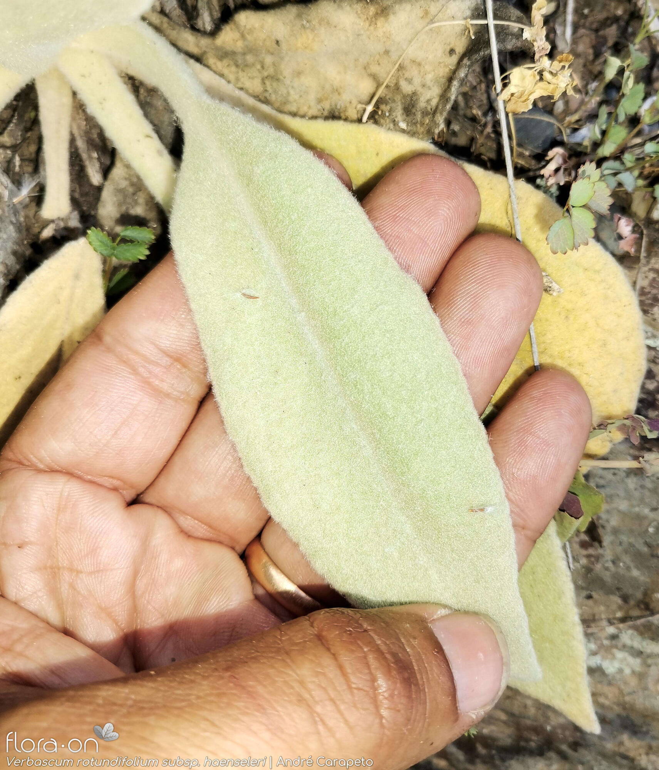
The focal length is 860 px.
(1) To pick up the green leaflet near (332, 369), how wide is it across, in mm? Answer in JSON.
Solution: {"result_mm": 40}
(2) Give the true size of the green leaflet near (332, 369) along its longest axis. Use mm. Answer in JSON.
Solution: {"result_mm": 131}
(3) What depth does the camera see the green leaflet near (332, 369) at, in mm? Answer in JSON.
Solution: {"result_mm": 147}
(4) Calculate the distance from the green leaflet near (332, 369) to the gold ring near (277, 581). Use mm. Answer in JSON.
Solution: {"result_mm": 49}
(5) How far is the gold ring from me, looking through this camera, in mm? Answer in JSON.
Solution: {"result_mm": 170}
